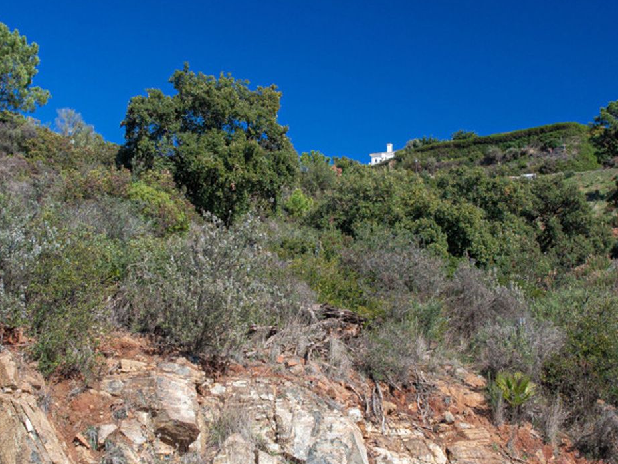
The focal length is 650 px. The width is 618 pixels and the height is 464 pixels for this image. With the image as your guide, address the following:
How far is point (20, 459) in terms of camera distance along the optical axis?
6012 millimetres

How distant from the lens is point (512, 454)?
8.85m

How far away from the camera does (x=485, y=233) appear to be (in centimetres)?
2011

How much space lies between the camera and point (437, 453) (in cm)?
854

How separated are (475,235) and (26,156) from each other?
1484cm

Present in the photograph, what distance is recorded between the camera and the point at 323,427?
8041 millimetres

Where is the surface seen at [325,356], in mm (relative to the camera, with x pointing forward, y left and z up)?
(9728, -250, -1886)

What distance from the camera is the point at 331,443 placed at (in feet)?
25.7

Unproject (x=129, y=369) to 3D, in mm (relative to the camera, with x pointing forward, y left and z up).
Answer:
(7889, 2182, -1686)

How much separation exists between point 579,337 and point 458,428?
2752 mm

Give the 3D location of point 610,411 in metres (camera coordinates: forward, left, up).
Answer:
(9.41, -4.47, -2.65)

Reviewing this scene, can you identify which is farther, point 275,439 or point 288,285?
point 288,285

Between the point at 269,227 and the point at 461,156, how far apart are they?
1498 inches

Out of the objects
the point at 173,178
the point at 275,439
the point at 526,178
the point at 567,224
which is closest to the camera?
the point at 275,439

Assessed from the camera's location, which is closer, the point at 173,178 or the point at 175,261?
the point at 175,261

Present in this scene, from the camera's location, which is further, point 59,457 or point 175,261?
point 175,261

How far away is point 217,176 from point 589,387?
1370cm

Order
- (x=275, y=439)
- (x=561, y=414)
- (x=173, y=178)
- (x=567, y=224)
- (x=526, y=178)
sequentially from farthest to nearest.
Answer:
(x=526, y=178) > (x=567, y=224) > (x=173, y=178) > (x=561, y=414) > (x=275, y=439)

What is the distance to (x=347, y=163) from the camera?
4129cm

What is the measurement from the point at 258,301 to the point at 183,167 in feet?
43.0

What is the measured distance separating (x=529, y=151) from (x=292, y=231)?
37432 millimetres

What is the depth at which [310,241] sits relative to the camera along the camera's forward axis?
1549 centimetres

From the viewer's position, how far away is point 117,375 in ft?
25.5
